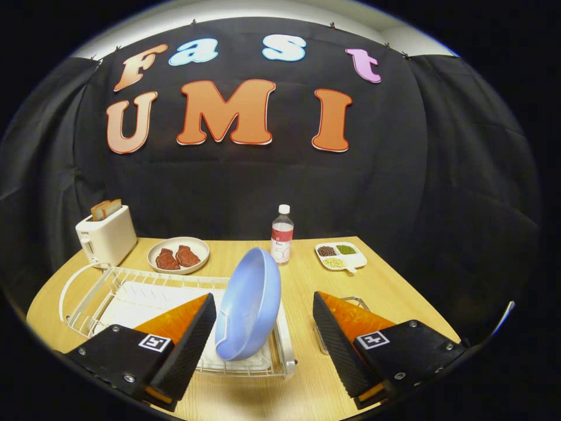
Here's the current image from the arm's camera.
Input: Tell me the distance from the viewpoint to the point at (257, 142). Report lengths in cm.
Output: 62.0cm from the camera.
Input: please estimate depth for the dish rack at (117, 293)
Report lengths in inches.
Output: Roughly 11.0in from the viewpoint.
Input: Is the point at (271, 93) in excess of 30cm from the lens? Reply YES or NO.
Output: YES
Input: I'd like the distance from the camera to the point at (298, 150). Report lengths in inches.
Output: The depth is 25.6in.
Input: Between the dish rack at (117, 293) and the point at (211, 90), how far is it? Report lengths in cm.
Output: Roughly 77.9cm.
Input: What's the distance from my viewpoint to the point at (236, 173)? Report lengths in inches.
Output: 25.5in or so.
